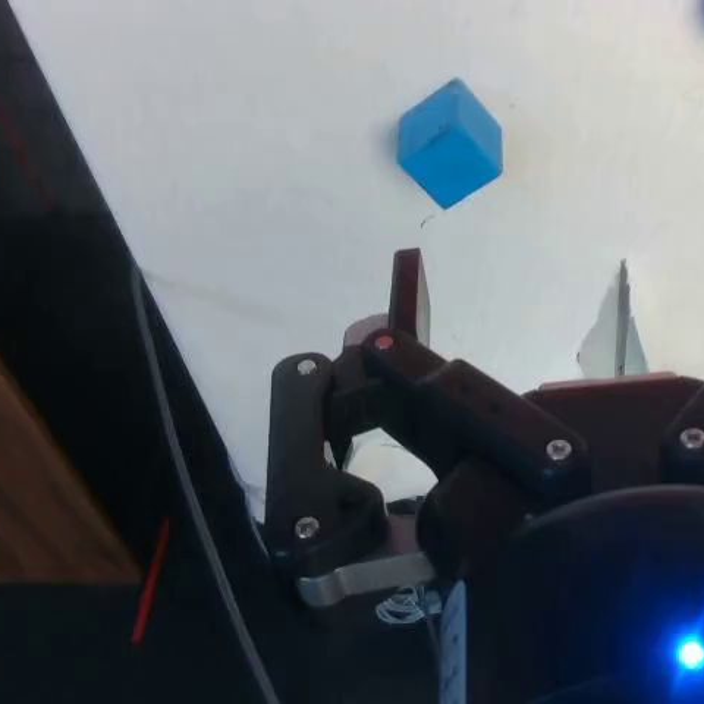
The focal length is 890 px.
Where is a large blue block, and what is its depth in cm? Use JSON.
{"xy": [451, 143], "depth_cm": 54.7}
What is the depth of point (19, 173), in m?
1.449
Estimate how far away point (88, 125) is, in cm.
60.1
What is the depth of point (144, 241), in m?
0.678
